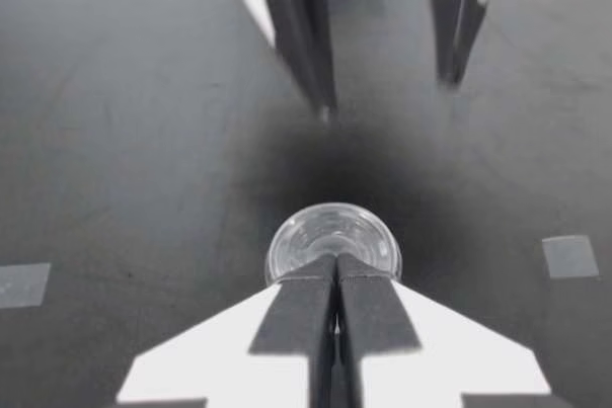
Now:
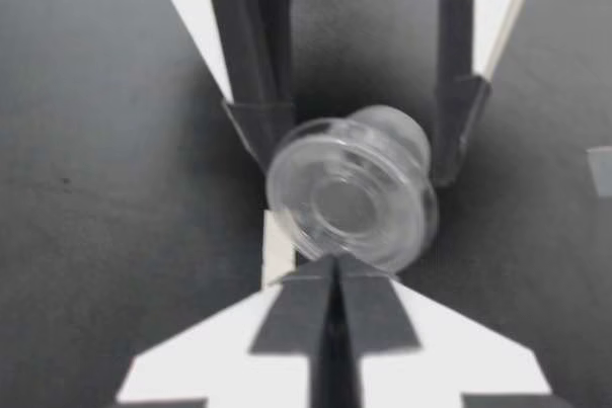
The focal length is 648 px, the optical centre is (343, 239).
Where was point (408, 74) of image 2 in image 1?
[398, 178]
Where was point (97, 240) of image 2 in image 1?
[156, 323]
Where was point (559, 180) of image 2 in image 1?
[519, 264]
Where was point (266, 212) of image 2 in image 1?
hidden
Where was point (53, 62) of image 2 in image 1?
[113, 175]
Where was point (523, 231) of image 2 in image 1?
[491, 307]
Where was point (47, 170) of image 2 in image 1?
[113, 266]
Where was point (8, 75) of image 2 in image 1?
[78, 187]
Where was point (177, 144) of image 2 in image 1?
[216, 242]
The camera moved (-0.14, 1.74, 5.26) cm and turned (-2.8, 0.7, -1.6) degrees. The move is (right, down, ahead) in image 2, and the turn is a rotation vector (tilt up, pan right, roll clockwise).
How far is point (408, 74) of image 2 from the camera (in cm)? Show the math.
Match in image 1: (398, 178)
Lens distortion: small
With the camera's turn undone = (398, 178) rotated by (2.8, -0.7, 1.6) degrees = (392, 147)
Disparity in y = 147 − 74 = 73 px
Pixels from centre = 147 − 239 = -92 px
Depth = (focal length × move down − pixels from centre × move ahead) / disparity = (648 × 1.74 − (-92) × 5.26) / 73 = (1127.52 − (-483.92)) / 73 = 1611.44 / 73 = 22.1 cm
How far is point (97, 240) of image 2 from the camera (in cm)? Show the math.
Match in image 1: (156, 323)
Lens distortion: small
With the camera's turn undone = (156, 323) rotated by (2.8, -0.7, 1.6) degrees = (147, 286)
Disparity in x = 147 − 97 = 50 px
Pixels from centre = 147 − 343 = -196 px
Depth = (focal length × move right − pixels from centre × move ahead) / disparity = (648 × (-0.14) − (-196) × 5.26) / 50 = (-90.72 − (-1030.96)) / 50 = 940.24 / 50 = 18.8 cm
